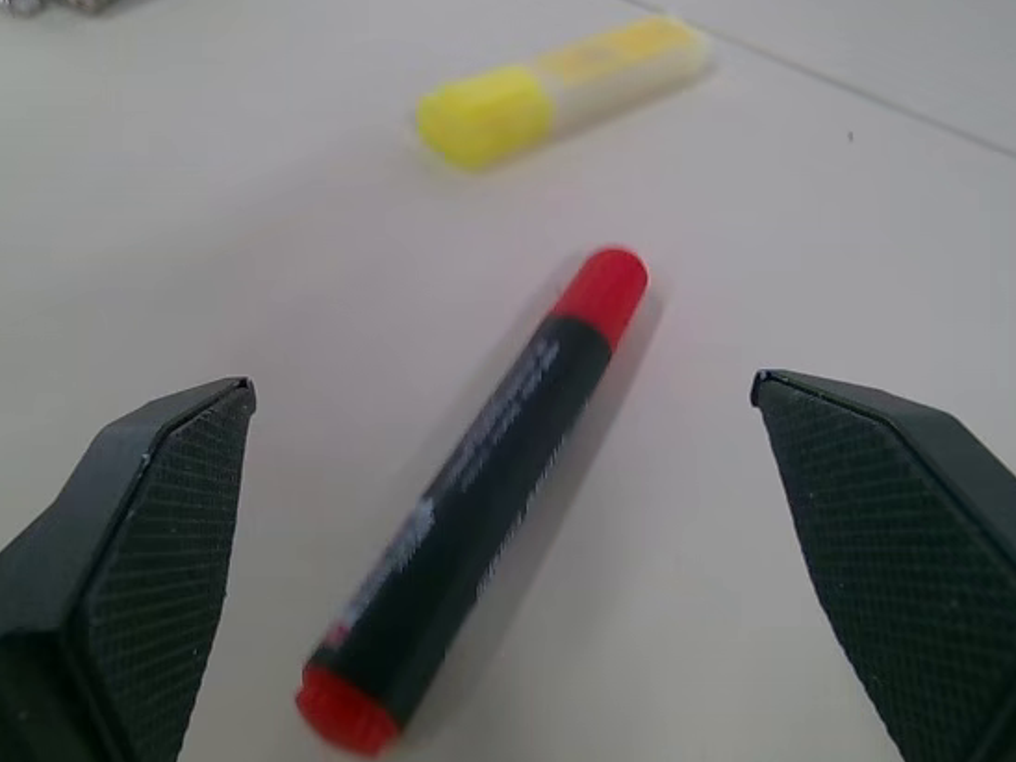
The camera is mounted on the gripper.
how wide would u say the marker is
(Unit: mm)
17 millimeters

What distance is there between the highlighter and the marker?
A: 147 millimeters
B: 293 millimeters
A

distance from camera to the highlighter?
A: 96 millimeters
B: 224 millimeters
C: 146 millimeters
D: 343 millimeters
B

